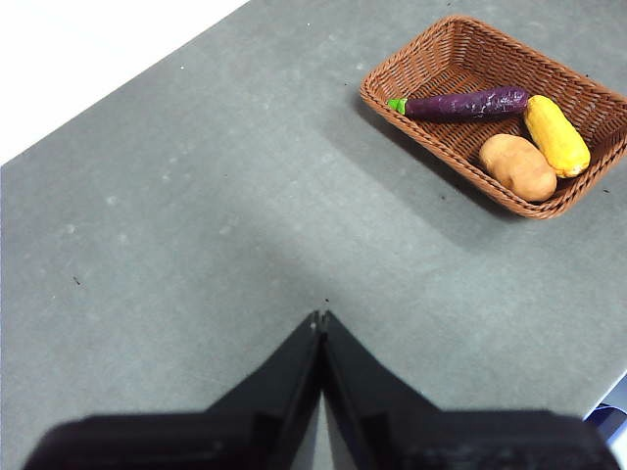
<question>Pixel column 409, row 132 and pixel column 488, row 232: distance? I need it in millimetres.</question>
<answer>150 mm</answer>
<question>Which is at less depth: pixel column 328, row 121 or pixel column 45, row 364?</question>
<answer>pixel column 45, row 364</answer>
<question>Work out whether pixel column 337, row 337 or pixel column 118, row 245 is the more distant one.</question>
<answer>pixel column 118, row 245</answer>
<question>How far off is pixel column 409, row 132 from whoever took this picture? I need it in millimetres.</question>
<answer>537 mm</answer>
